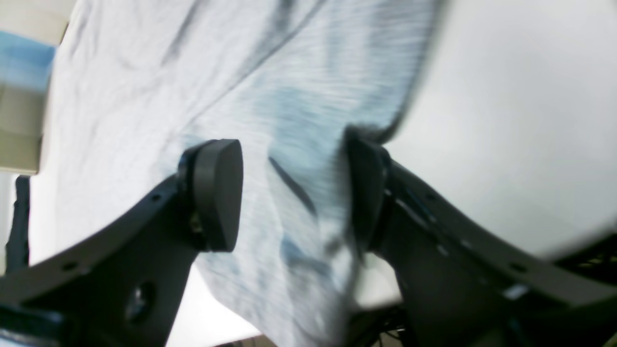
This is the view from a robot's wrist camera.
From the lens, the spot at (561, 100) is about 82 mm away.
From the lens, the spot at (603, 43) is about 78 mm away.
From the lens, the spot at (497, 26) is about 95 mm away.
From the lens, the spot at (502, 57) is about 93 mm away.
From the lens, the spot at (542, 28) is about 87 mm away.
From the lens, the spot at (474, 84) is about 97 mm away.
